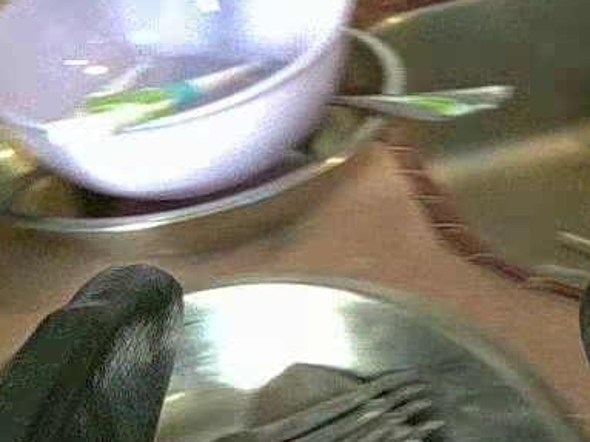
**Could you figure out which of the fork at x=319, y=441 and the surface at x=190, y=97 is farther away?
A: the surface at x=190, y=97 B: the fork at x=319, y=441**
A

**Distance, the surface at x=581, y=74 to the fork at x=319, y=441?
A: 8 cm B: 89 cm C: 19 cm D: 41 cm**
D

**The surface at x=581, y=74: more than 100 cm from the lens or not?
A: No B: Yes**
A

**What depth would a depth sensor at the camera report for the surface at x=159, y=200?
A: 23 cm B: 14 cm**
A

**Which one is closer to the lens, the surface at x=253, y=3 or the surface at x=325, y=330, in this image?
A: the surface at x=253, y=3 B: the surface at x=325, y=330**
B

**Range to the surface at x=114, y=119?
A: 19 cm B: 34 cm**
A

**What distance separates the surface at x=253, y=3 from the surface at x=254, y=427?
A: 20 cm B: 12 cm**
A

